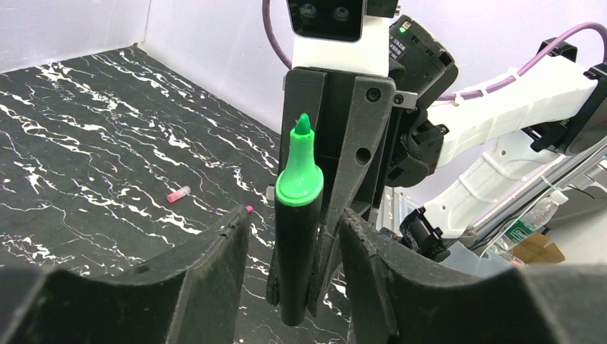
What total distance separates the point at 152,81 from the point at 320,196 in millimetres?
720

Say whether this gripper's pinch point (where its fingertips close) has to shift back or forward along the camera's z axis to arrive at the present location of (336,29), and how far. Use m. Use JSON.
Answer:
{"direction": "forward", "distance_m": 0.026}

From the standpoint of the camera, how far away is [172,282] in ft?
0.200

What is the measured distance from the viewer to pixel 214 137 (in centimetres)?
65.9

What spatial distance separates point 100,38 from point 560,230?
3.375 metres

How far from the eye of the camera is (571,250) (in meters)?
2.386

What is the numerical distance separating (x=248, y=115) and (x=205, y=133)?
0.557 ft

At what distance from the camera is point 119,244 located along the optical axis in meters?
0.398

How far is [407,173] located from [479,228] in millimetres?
679

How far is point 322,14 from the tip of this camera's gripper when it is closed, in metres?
0.109

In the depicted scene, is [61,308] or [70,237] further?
[70,237]

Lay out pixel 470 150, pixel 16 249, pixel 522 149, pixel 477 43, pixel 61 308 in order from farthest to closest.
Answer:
1. pixel 470 150
2. pixel 477 43
3. pixel 522 149
4. pixel 16 249
5. pixel 61 308

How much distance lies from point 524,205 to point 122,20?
1067mm

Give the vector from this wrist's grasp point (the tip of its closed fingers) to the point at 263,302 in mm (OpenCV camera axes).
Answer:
(-46, 161, 286)

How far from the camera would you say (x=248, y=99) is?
82.1 cm

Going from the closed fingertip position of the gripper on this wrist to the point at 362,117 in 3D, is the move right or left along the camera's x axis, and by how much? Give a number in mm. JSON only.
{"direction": "right", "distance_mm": 36}

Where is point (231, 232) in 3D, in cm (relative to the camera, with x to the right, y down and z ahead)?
(-2.3, 2.0, 10.8)

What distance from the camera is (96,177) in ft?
1.487

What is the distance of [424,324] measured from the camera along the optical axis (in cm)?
5.5

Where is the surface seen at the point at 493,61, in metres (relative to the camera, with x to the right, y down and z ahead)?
(0.409, -0.237, 0.639)

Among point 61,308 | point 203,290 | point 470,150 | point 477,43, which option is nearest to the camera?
point 61,308

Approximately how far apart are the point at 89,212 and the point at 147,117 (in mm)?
254

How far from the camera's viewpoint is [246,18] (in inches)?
28.57

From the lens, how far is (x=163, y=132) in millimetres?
593

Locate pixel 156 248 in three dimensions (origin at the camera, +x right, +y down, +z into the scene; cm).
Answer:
(-19.2, 9.9, 41.8)

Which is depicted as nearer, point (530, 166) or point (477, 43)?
point (530, 166)

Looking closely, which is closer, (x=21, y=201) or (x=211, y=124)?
(x=21, y=201)
